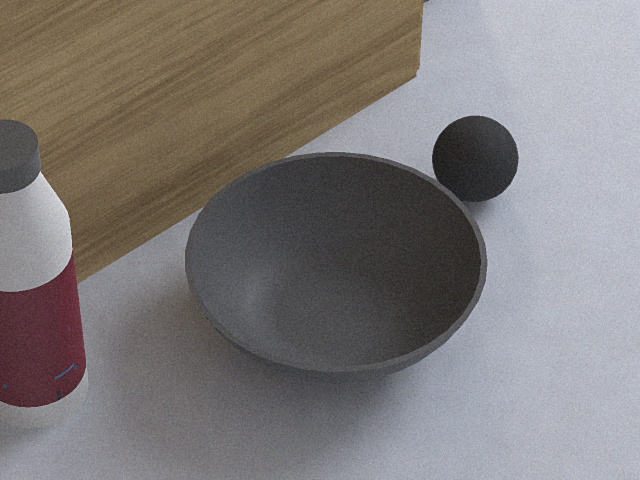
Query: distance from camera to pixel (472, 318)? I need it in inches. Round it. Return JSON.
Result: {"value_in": 37}
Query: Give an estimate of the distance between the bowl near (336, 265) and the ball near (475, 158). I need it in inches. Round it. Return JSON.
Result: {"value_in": 3}
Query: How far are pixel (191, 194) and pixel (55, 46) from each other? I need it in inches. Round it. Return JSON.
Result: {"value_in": 6}
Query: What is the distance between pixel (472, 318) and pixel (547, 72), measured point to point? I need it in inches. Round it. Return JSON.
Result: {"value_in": 7}
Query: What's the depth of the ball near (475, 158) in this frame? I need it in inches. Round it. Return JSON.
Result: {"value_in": 38}
